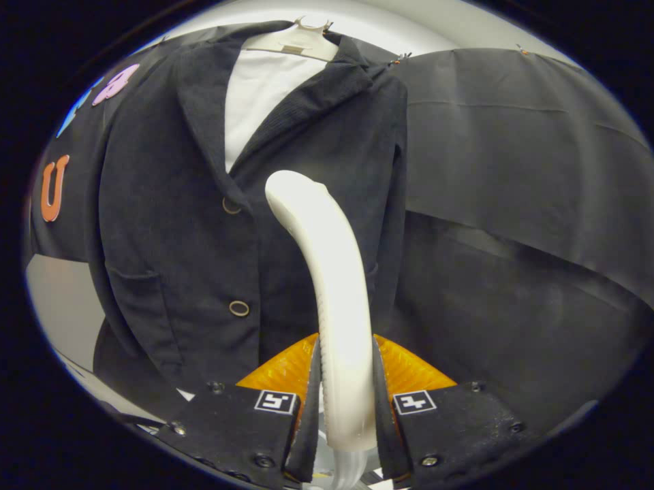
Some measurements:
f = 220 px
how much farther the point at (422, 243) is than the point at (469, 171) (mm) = 106
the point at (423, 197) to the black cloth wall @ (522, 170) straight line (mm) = 240
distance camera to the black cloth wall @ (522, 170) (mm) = 251
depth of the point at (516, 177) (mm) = 267
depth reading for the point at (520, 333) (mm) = 260
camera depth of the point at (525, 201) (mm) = 257
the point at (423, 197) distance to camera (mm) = 445
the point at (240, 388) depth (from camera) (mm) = 66
